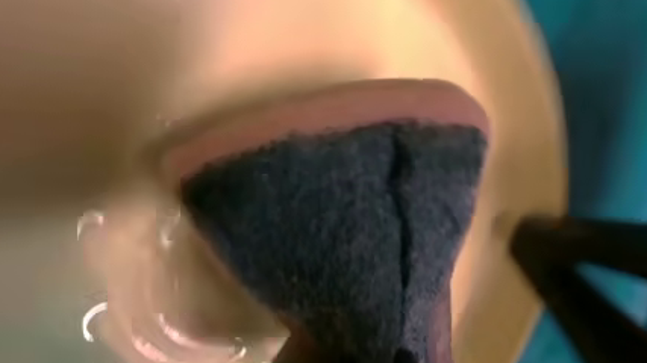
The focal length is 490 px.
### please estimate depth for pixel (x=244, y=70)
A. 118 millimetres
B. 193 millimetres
A

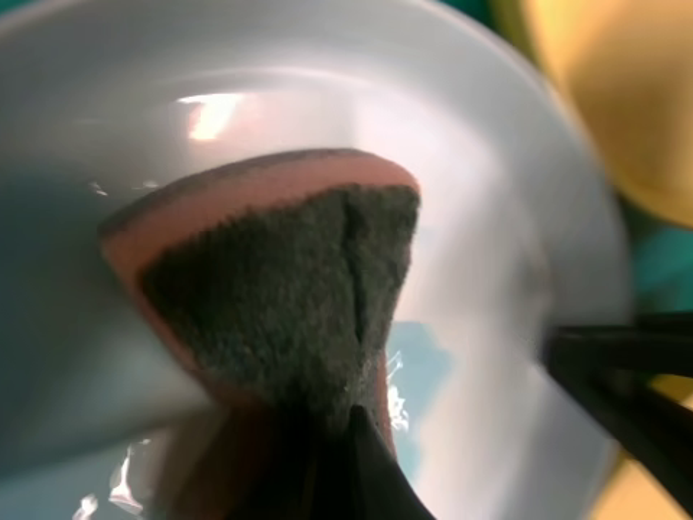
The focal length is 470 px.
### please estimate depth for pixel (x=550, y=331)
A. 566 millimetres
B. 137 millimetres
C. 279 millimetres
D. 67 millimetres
B

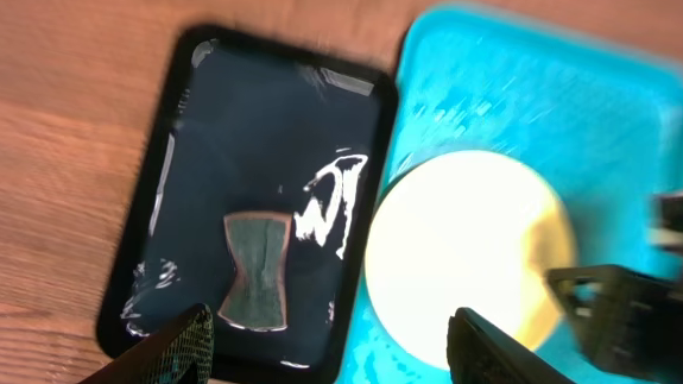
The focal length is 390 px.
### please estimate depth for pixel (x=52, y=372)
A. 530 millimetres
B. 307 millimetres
B

